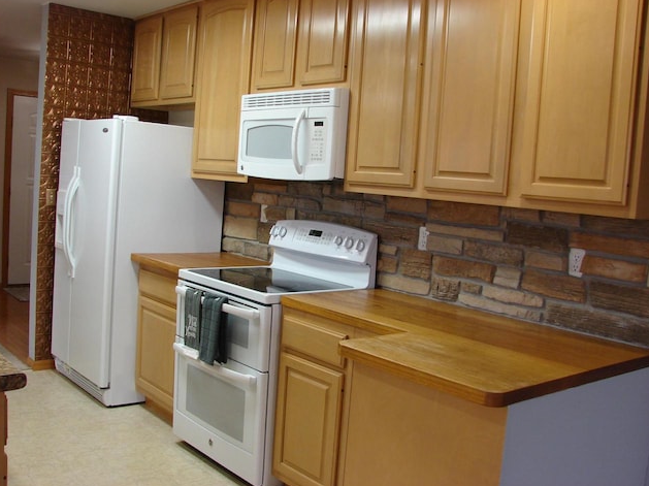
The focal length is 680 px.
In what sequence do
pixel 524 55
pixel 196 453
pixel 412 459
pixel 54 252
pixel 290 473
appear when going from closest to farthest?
pixel 412 459 → pixel 524 55 → pixel 290 473 → pixel 196 453 → pixel 54 252

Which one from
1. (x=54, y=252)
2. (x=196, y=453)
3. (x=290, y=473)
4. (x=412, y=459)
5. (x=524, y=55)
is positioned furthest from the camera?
(x=54, y=252)

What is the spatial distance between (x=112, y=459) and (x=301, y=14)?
2.26 metres

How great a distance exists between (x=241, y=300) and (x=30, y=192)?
4.93 metres

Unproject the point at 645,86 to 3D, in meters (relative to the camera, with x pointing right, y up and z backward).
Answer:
(0.93, 0.46, -1.98)

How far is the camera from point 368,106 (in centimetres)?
286

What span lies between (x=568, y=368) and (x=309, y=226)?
1.80 meters

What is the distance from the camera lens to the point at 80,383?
159 inches

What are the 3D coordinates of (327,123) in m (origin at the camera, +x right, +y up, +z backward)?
(0.01, 0.52, -2.97)

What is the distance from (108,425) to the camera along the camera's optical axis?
11.7 feet

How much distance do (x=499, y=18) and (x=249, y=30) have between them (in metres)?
1.57

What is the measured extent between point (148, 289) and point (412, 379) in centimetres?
228

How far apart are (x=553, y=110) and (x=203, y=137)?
2.21 m

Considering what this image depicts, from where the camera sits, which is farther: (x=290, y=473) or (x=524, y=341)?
(x=290, y=473)

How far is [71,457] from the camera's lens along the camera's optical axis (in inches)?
124

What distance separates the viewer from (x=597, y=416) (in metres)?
2.05

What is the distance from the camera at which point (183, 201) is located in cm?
402

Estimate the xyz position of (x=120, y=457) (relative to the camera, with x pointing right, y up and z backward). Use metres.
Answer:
(-0.96, -1.01, -3.19)

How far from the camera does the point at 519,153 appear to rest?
7.59 ft

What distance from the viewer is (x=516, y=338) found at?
2.31 meters

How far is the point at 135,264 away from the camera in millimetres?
3874

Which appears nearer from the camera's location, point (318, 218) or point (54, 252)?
point (318, 218)

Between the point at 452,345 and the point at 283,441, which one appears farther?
the point at 283,441
